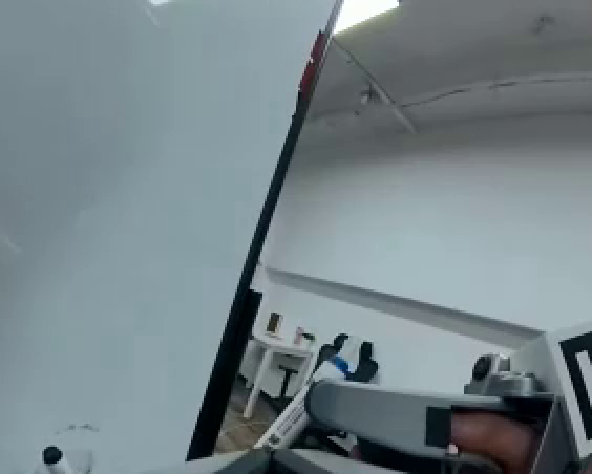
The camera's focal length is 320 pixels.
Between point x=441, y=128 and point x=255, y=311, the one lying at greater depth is point x=441, y=128.
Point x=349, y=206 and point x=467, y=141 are 1.29m apart.
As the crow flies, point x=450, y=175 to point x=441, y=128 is 0.53m.
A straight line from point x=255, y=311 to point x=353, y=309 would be 2.68m long.
